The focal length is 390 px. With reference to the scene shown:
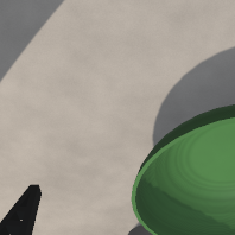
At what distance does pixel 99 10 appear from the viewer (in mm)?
240

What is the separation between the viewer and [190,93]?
28.0 centimetres

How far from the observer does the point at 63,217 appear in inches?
15.39

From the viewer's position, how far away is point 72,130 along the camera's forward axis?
309mm

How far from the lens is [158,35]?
249 mm

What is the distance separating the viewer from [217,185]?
0.341 metres

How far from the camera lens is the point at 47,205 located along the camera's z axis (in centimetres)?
37.8
